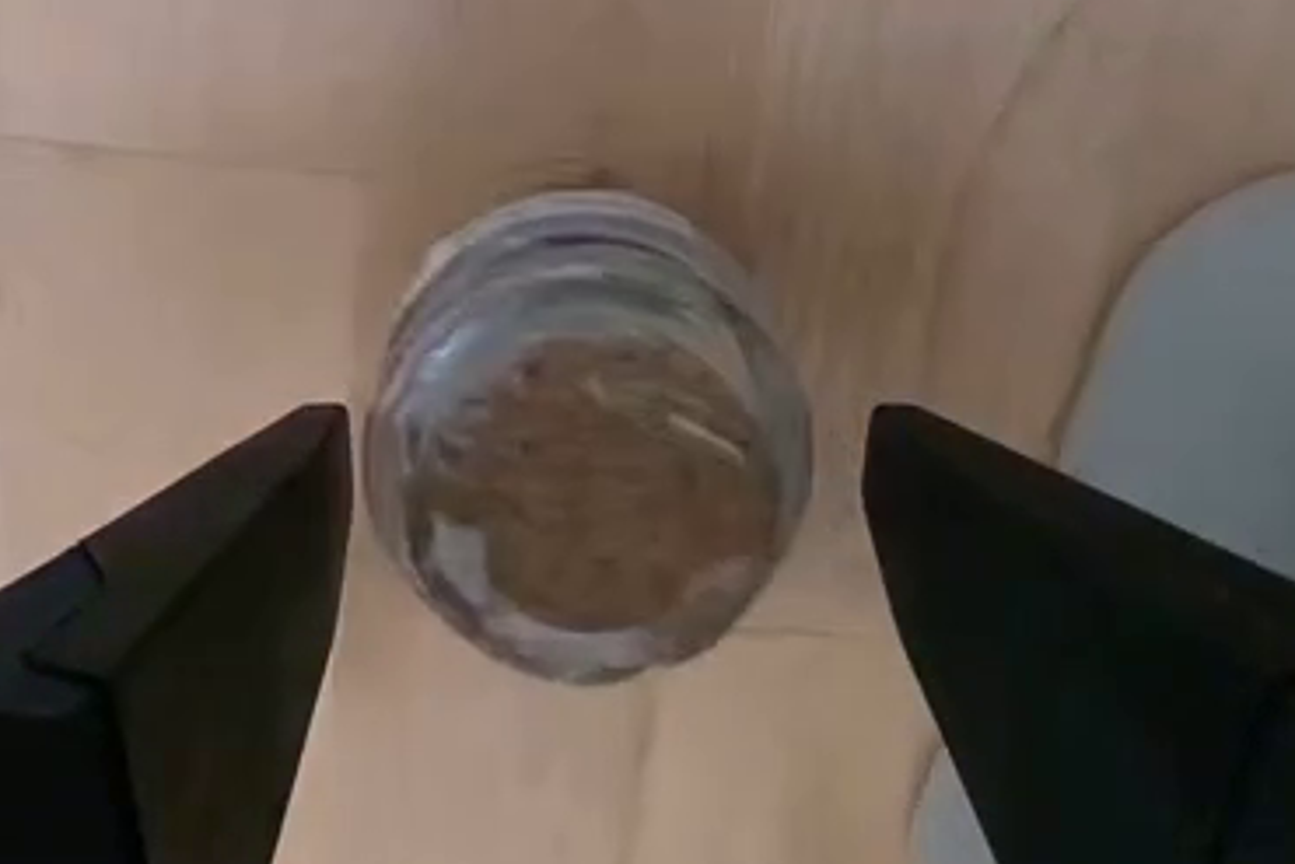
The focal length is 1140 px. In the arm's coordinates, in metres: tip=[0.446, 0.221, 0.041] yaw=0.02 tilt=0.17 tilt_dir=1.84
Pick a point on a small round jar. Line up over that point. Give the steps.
Small round jar: pixel (589, 505)
Where the gripper would land: (614, 467)
Error right in the image ≈ -0.003 m
Error up in the image ≈ 0.000 m
Image right, in the arm's axes = (cos(yaw), sin(yaw)) = (cos(0.02), sin(0.02)) = (1.000, 0.020)
Image up, in the arm's axes = (-sin(yaw), cos(yaw)) = (-0.020, 1.000)
Move = error right × image right + error up × image up = -0.003 × (1.000, 0.020) + 0.000 × (-0.020, 1.000) = (-0.003, 0.000) m
Target = tip + move = (0.446, 0.221) + (-0.003, 0.000) = (0.443, 0.221) m
Length of the move = √((-0.003)² + 0.000²) = 0.003 m
Lined up already (within 0.02 m)? 0.003 < 0.02, so yes
